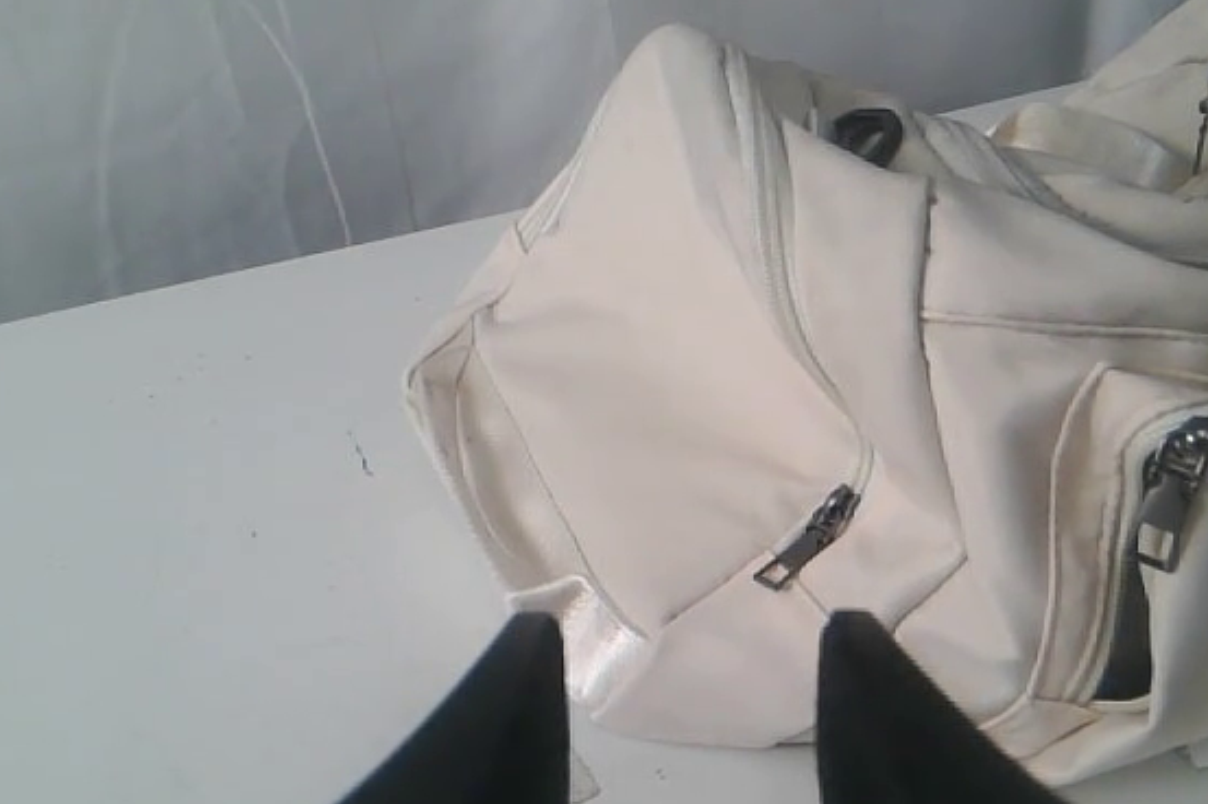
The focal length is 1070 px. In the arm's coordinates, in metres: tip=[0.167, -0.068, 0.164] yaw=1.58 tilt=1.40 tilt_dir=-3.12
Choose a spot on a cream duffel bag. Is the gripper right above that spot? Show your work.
Cream duffel bag: pixel (700, 339)
Where the gripper would land: below the picture
Gap right in the picture ≈ 0.004 m
Gap up in the picture ≈ 0.211 m
Picture right, in the arm's axes = (cos(yaw), sin(yaw)) = (cos(1.58), sin(1.58)) = (-0.009, 1.000)
Picture up, in the arm's axes = (-sin(yaw), cos(yaw)) = (-1.000, -0.009)
Move = gap right × picture right + gap up × picture up = 0.004 × (-0.009, 1.000) + 0.211 × (-1.000, -0.009) = (-0.211, 0.002) m
Target = tip + move = (0.167, -0.068) + (-0.211, 0.002) = (-0.044, -0.066) m
Distance to move = √((-0.211)² + 0.002²) = 0.211 m
Lined up (within 0.02 m)? 0.211 ≥ 0.02, so no
